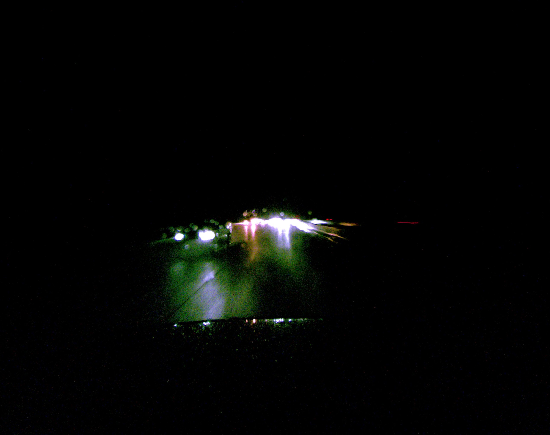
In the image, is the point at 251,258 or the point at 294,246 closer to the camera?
the point at 251,258

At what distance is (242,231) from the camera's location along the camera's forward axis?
2489 cm

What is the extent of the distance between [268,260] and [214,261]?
2.18 meters

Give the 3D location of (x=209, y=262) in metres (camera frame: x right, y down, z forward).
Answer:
(-2.60, 1.69, 7.60)

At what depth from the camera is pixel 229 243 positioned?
1153 cm

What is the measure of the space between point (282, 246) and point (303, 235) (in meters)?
5.95

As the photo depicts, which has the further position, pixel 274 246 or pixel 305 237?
pixel 305 237

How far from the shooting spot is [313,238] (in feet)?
48.2

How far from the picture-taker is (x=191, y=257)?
855cm

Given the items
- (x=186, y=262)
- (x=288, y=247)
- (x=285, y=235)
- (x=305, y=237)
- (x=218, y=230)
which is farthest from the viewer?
(x=285, y=235)

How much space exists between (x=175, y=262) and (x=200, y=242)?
4.18ft

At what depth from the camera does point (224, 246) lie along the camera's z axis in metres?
11.8

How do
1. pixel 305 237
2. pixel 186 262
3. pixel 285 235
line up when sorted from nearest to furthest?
pixel 186 262
pixel 305 237
pixel 285 235

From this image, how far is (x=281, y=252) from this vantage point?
9372 millimetres

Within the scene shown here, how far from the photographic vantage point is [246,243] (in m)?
13.0

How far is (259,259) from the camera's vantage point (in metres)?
7.80

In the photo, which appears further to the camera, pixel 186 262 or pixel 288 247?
pixel 288 247

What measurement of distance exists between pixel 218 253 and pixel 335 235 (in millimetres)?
6708

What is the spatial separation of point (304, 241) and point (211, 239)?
21.7 feet

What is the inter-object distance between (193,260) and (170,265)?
1.15m

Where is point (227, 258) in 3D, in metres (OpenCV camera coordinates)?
(-2.08, 1.66, 8.20)

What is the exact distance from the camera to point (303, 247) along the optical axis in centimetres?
1061

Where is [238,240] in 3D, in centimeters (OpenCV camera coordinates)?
(-300, 161, 1526)
